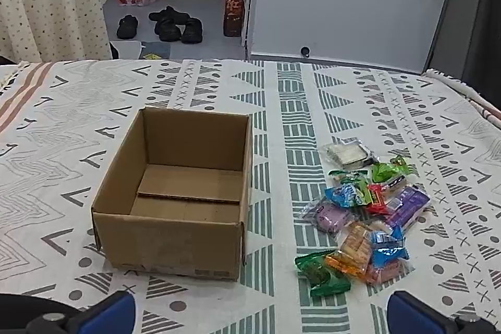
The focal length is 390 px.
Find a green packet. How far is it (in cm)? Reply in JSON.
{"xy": [326, 283], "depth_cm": 41.1}
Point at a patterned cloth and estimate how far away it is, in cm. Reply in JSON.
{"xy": [1, 217], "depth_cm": 45.2}
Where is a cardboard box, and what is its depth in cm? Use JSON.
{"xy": [172, 198], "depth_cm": 49.9}
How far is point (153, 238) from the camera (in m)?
0.366
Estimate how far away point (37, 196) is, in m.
0.488
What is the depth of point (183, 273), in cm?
41.2
